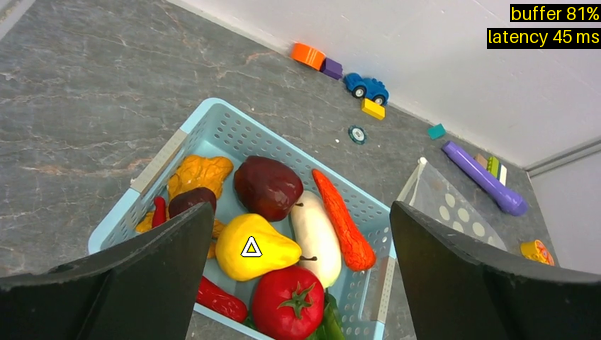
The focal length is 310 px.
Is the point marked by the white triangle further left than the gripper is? Yes.
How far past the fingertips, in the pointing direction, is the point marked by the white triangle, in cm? 6.2 centimeters ahead.
